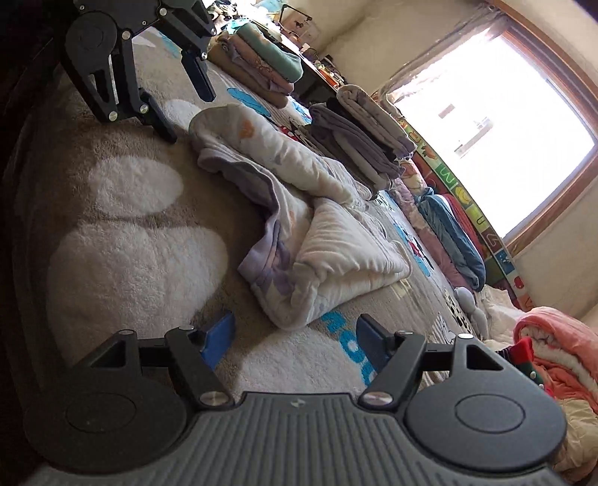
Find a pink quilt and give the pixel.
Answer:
[561,343]

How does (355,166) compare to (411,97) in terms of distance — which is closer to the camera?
(355,166)

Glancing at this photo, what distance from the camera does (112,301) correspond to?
0.346 ft

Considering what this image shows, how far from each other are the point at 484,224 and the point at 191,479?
190.4 centimetres

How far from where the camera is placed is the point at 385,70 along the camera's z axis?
5.755 feet

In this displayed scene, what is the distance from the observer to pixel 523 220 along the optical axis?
143.4cm

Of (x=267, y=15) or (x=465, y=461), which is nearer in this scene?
(x=465, y=461)

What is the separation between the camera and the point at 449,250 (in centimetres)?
122.6

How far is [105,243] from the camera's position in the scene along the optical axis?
11.9 cm

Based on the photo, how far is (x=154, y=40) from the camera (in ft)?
1.044

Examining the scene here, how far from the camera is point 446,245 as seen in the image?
1233 millimetres

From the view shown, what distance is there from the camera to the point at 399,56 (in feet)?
5.489

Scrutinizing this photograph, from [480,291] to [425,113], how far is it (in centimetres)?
131.4

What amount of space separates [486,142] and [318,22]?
162.5 cm

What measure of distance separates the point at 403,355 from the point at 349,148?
631mm

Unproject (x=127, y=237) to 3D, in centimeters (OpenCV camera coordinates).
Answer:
(-9.0, -0.8, 12.9)

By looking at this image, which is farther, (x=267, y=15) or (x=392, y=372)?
(x=267, y=15)

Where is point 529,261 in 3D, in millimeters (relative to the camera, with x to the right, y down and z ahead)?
(1539, 58, 1355)
